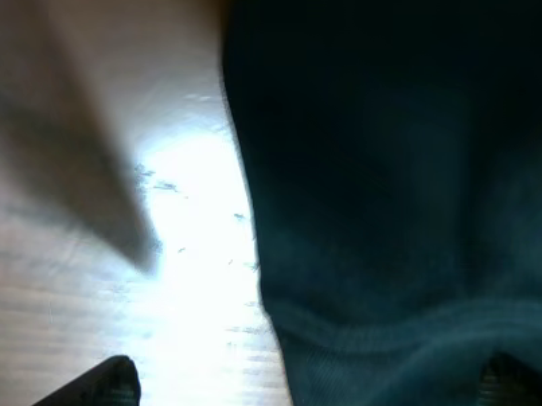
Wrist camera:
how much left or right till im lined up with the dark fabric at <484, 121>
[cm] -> right: 4.1 centimetres
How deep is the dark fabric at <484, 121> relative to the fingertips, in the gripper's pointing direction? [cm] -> 2.9 centimetres
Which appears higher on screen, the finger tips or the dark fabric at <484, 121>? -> the dark fabric at <484, 121>
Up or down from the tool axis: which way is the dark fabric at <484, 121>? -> up
